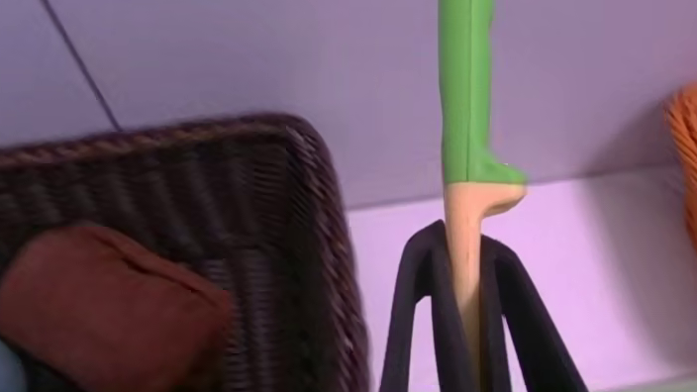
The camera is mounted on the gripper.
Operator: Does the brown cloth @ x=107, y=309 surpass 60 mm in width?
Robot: Yes.
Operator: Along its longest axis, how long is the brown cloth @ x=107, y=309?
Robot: 127 mm.
